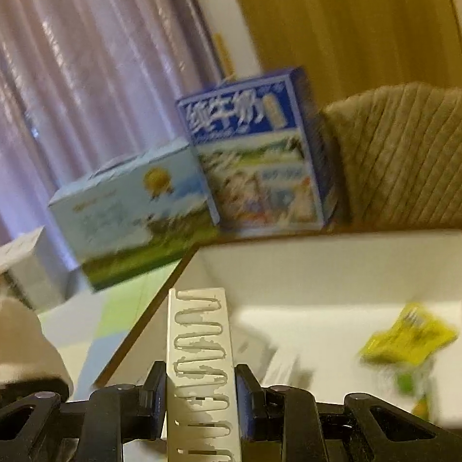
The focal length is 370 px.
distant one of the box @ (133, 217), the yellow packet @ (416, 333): box
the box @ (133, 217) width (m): 0.274
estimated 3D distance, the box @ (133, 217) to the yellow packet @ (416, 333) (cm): 49.3
